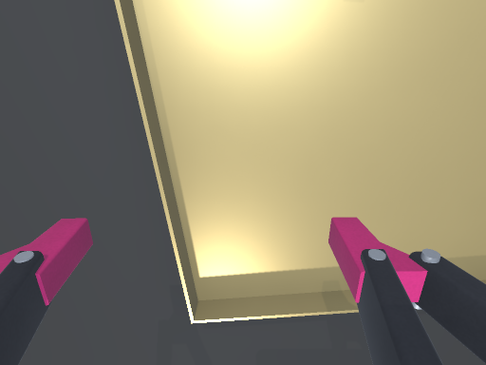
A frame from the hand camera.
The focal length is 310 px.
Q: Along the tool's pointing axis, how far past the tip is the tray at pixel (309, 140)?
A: 2.6 in
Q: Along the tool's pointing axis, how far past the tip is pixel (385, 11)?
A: 2.6 in
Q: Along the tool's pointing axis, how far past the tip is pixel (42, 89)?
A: 2.9 in
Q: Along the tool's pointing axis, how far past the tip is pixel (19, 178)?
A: 2.9 in
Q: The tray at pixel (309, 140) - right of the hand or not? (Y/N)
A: Y
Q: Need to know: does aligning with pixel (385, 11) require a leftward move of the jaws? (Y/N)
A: N
